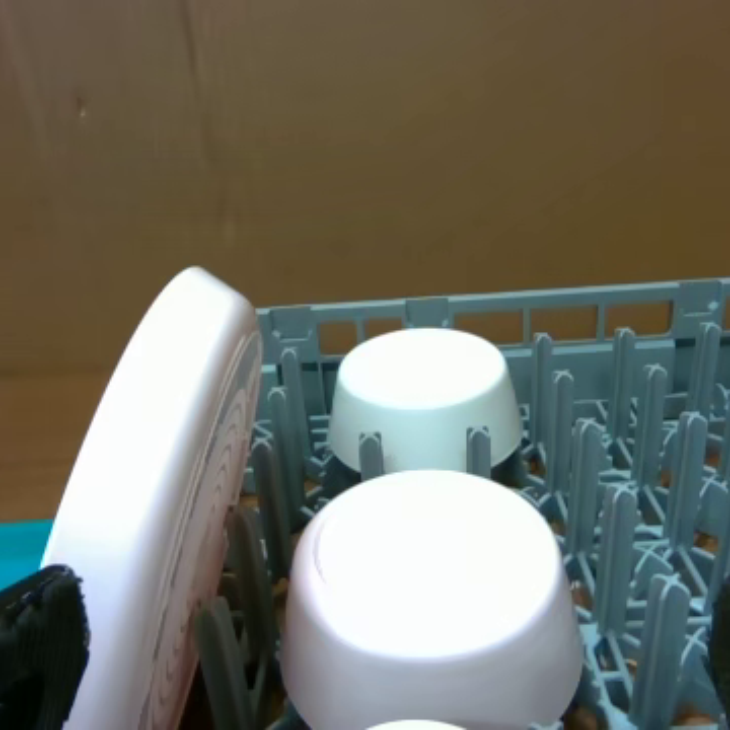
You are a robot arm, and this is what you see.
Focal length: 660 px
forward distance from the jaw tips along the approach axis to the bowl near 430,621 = 85 millimetres
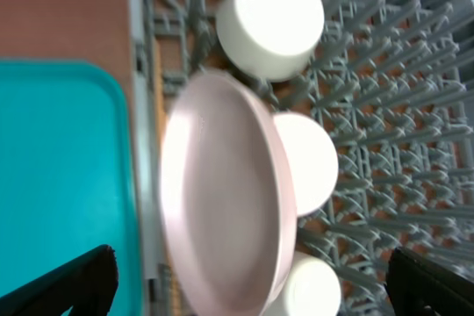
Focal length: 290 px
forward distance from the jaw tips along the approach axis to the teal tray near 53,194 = 171 millimetres
